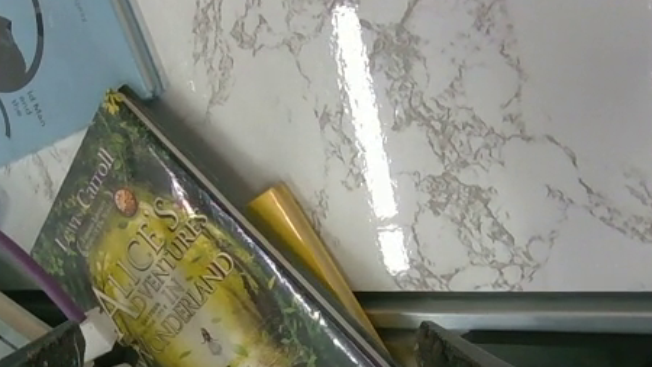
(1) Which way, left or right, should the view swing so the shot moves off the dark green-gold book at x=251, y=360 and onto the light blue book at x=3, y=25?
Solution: left
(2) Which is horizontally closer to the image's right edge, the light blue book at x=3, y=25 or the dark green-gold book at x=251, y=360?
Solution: the dark green-gold book
